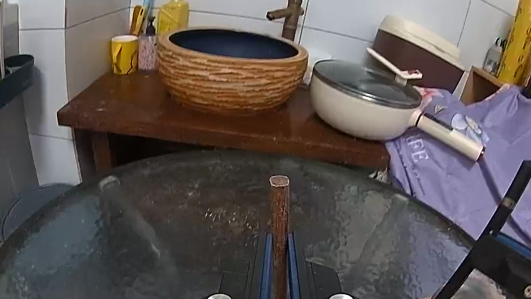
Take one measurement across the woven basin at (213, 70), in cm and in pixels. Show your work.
Physical size ~ 33.6 cm
Opposite edges: (158, 68), (303, 76)
Size in pixels = sqrt((303 - 158)**2 + (76 - 68)**2) = 145 px
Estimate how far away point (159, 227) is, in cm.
40.8
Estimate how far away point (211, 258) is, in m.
0.38
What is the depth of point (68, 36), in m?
0.60
